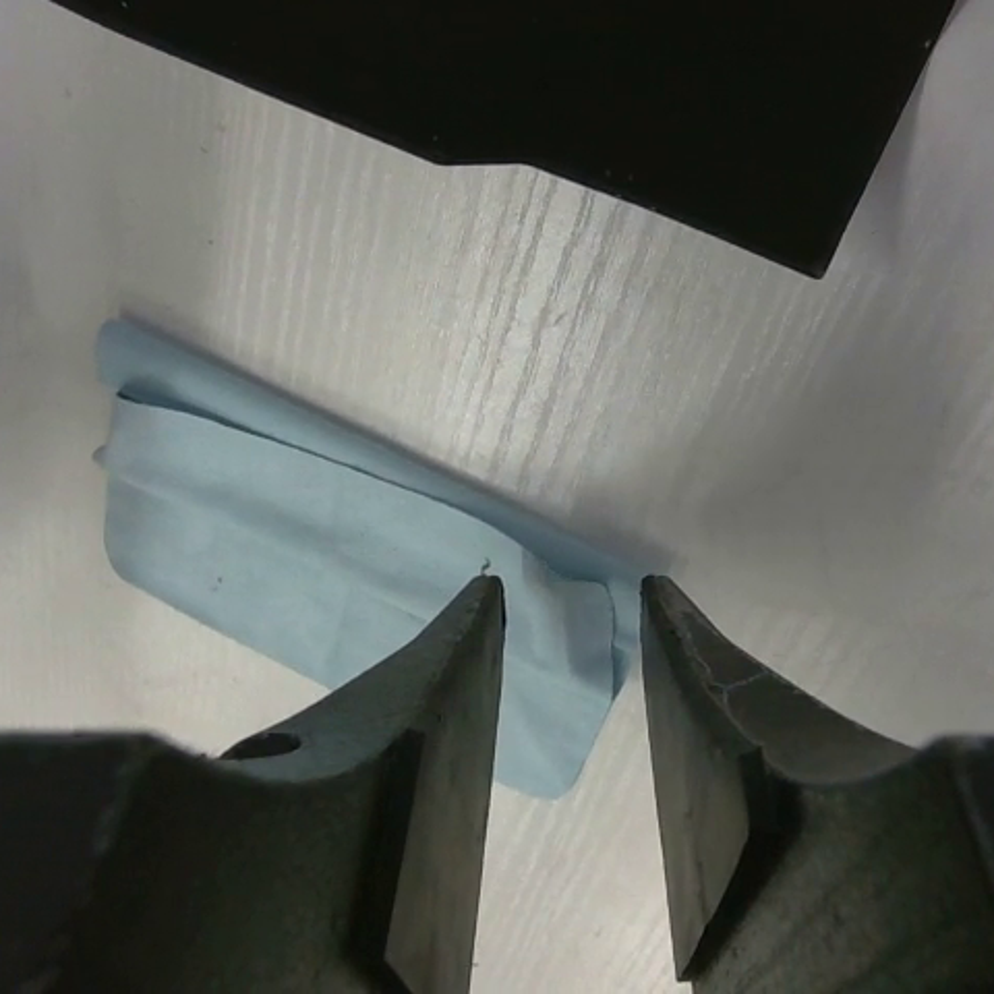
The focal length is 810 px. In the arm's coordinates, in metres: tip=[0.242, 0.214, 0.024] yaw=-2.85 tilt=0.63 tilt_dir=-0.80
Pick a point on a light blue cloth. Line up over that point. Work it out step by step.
Light blue cloth: pixel (261, 516)
Where the gripper would land: (597, 558)
Error right in the picture ≈ -0.082 m
Error up in the picture ≈ -0.001 m
Picture right, in the arm's axes = (cos(yaw), sin(yaw)) = (cos(-2.85), sin(-2.85)) = (-0.958, -0.287)
Picture up, in the arm's axes = (-sin(yaw), cos(yaw)) = (0.287, -0.958)
Move = error right * picture right + error up * picture up = -0.082 * (-0.958, -0.287) + (-0.001) * (0.287, -0.958) = (0.078, 0.024) m
New position = tip + move = (0.242, 0.214) + (0.078, 0.024) = (0.320, 0.238) m
Distance to move = sqrt(0.078^2 + 0.024^2) = 0.082 m
Lined up to begin with (within 0.02 m)? 0.082 >= 0.02, so no
